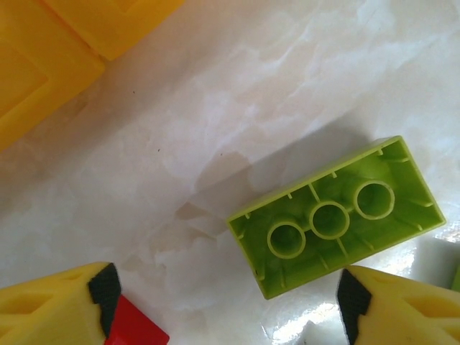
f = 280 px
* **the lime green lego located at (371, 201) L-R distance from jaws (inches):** right by 2.0
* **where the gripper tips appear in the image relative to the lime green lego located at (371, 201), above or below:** below
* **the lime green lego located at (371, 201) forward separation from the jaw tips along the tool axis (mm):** 19
